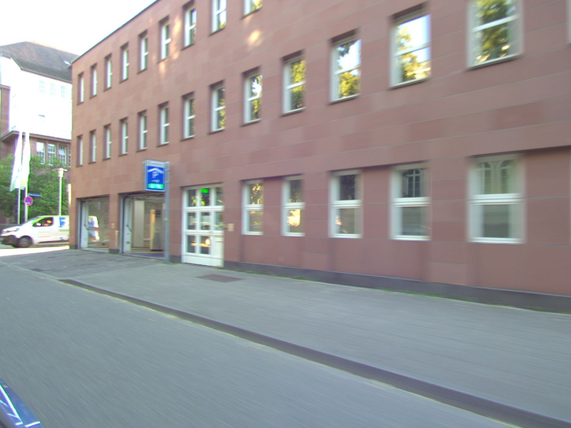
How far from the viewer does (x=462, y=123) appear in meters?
6.42

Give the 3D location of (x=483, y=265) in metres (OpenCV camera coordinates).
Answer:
(3.47, 0.87, 6.28)

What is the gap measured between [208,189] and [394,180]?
7887 millimetres

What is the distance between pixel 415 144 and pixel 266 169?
3.93m

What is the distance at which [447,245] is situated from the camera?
6550 millimetres

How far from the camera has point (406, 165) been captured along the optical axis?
7.31 metres

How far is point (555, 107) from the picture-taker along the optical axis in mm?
5543

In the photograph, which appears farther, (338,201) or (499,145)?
(338,201)

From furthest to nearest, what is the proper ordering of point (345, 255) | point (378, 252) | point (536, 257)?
1. point (345, 255)
2. point (378, 252)
3. point (536, 257)

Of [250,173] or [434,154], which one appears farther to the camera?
[250,173]

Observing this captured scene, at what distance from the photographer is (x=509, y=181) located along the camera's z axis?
21.1ft

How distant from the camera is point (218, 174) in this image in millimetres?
10797

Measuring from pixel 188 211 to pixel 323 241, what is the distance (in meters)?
5.62

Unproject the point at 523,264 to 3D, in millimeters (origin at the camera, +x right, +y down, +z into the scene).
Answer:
(3898, 806, 5881)

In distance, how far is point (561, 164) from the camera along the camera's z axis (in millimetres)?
5582

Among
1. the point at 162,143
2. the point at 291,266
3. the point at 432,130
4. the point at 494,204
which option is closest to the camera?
the point at 494,204

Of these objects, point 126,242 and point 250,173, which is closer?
point 250,173

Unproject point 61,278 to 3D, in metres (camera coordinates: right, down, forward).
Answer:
(-6.16, 1.72, 10.02)

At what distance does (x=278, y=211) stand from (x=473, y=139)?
482 cm

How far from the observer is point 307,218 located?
8601mm

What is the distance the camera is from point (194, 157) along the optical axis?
11638 mm

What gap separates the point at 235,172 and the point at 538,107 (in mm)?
7184

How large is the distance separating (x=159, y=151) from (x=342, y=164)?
7602mm
